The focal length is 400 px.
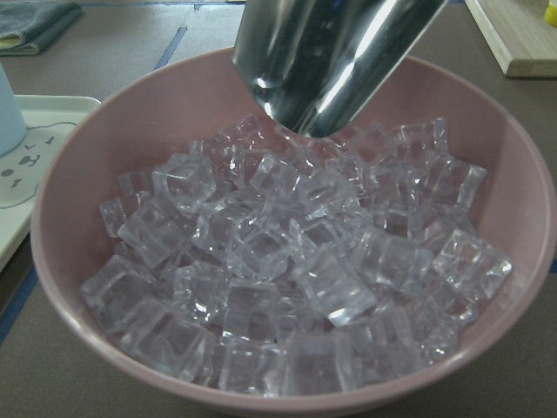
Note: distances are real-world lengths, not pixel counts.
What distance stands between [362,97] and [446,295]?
0.083m

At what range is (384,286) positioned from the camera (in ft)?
0.549

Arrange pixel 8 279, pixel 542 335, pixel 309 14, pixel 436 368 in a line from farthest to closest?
pixel 8 279
pixel 542 335
pixel 309 14
pixel 436 368

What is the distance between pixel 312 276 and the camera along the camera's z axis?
0.168 m

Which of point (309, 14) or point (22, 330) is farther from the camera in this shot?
point (22, 330)

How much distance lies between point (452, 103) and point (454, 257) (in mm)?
86

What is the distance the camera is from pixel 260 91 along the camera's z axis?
164 mm

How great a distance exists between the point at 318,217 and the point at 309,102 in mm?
58

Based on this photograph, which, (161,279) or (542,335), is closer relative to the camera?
(161,279)

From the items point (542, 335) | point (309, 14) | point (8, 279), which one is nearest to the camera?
point (309, 14)

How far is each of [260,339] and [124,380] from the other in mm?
88

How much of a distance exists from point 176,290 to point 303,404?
8.7 cm

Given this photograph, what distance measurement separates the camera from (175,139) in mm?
242

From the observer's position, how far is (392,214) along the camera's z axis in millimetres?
198

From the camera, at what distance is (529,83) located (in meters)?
0.368

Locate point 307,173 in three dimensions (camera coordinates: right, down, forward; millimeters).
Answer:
(15, -20, 218)

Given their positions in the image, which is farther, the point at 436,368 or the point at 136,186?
the point at 136,186

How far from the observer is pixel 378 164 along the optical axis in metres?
0.224

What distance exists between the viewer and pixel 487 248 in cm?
15.7

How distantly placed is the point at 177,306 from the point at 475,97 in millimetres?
167

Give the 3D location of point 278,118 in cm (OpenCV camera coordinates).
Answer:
(0.0, -3.8, 16.8)

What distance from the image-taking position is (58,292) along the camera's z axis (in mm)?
131

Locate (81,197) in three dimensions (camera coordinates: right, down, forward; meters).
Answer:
(-0.091, -0.007, 0.187)
